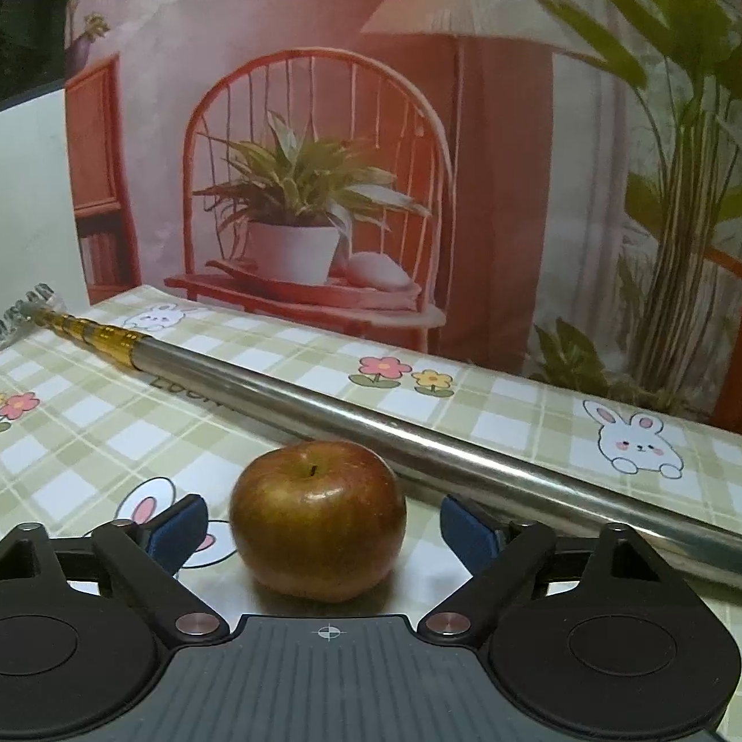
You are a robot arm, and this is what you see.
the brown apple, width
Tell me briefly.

roughly 6.3cm

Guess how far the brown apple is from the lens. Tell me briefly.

About 13.5cm.

